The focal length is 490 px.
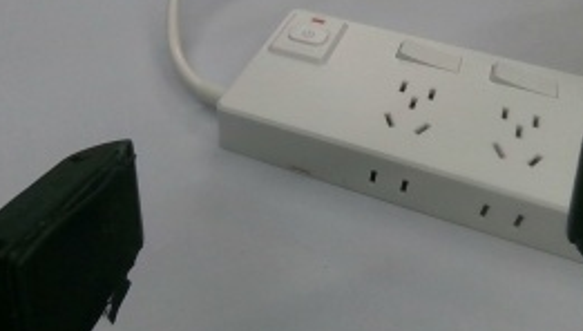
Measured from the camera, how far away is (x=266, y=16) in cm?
28.9

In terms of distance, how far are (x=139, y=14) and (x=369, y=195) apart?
18.4cm

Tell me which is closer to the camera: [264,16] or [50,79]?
[50,79]

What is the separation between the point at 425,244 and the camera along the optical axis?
0.19m

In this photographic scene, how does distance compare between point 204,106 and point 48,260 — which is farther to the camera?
point 204,106

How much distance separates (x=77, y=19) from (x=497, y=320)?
0.881 ft

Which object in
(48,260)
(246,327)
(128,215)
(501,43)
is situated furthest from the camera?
(501,43)

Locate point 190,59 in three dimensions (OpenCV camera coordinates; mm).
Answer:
(-54, -57, 260)

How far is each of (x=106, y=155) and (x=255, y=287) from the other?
0.10 meters

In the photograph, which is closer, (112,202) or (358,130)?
(112,202)

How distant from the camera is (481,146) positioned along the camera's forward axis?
0.615ft

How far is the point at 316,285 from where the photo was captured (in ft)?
0.57

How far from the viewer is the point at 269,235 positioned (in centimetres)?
18.8

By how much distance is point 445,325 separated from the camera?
0.17 m

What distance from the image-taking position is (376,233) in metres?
0.19

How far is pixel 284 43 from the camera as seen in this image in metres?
0.23

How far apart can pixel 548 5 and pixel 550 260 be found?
0.20 meters

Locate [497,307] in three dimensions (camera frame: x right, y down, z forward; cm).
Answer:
(7.2, 4.9, 17.0)

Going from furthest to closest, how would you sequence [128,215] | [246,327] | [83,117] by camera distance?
[83,117]
[246,327]
[128,215]

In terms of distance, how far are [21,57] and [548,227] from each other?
266 mm

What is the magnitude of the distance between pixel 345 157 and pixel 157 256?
8.0 centimetres

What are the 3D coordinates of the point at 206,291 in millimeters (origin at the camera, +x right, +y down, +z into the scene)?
(-29, 44, 173)

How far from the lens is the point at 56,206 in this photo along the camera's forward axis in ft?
0.23
